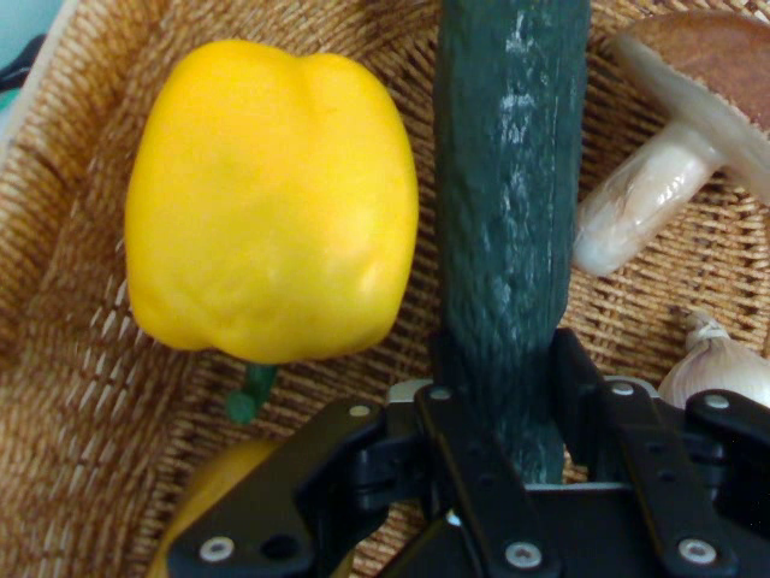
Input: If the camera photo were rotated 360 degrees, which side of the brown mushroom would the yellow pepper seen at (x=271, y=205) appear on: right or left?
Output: left
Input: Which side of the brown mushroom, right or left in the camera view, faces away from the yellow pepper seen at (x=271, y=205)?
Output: right
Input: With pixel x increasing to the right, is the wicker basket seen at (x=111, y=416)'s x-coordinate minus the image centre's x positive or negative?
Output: negative
